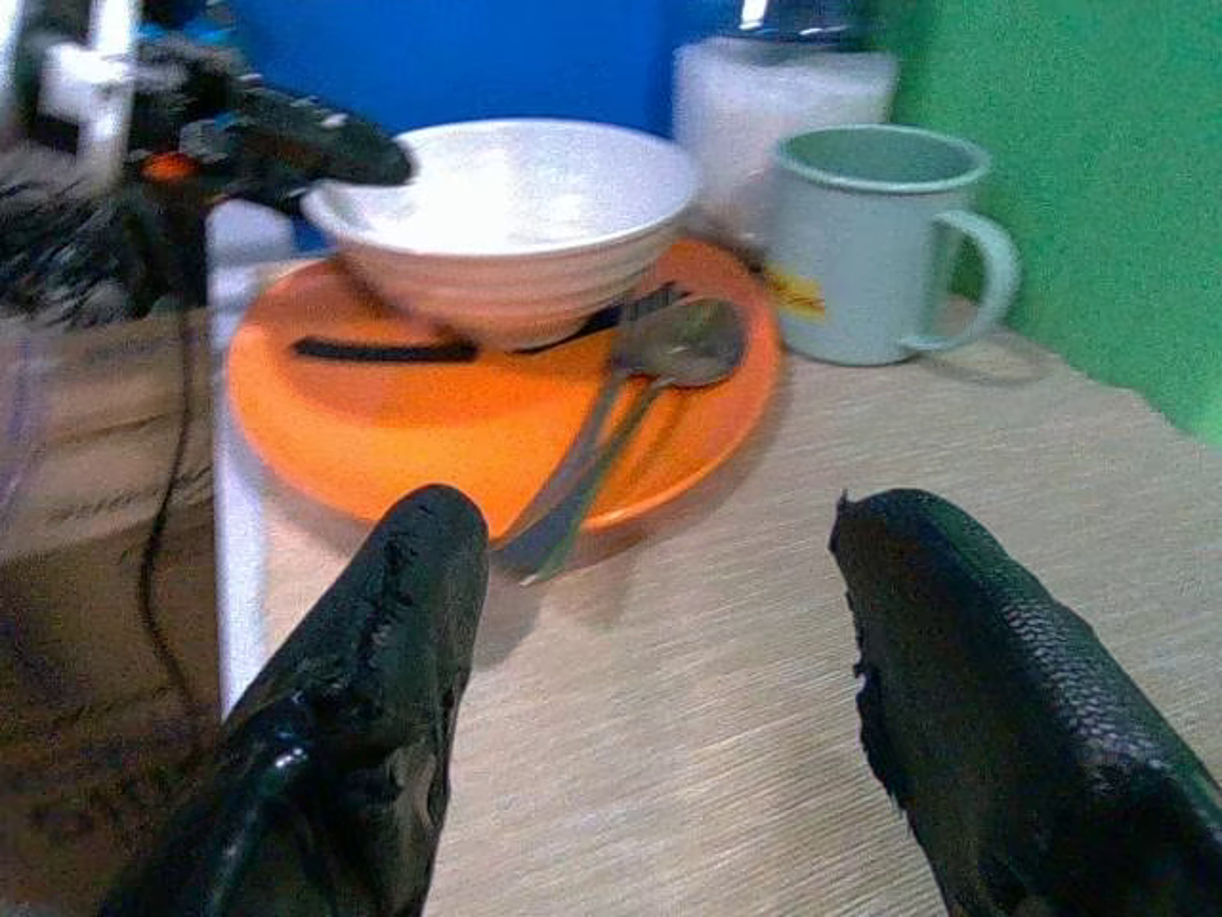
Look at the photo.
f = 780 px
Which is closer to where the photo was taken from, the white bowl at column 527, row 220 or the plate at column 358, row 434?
the plate
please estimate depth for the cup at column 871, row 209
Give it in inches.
11.2 in
